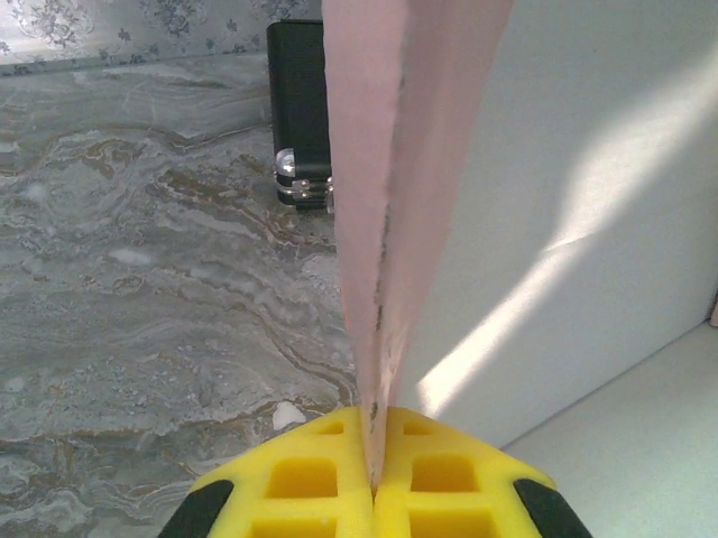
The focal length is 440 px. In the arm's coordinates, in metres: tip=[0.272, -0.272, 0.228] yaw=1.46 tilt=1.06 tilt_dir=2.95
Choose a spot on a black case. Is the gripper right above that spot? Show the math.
Black case: at (295, 42)
Spot straight below the gripper: (322, 524)
Offset right in the picture: about -0.055 m
Offset up in the picture: about 0.388 m
Picture right, in the arm's axes = (cos(yaw), sin(yaw)) = (cos(1.46), sin(1.46)) = (0.111, 0.994)
Picture up, in the arm's axes = (-sin(yaw), cos(yaw)) = (-0.994, 0.111)
Move = offset right * picture right + offset up * picture up = -0.055 * (0.111, 0.994) + 0.388 * (-0.994, 0.111) = (-0.392, -0.012) m
Goal = tip + move = (0.272, -0.272) + (-0.392, -0.012) = (-0.120, -0.284) m
Distance to move = sqrt((-0.392)^2 + (-0.012)^2) = 0.392 m
Lined up (within 0.02 m)? 0.392 >= 0.02, so no
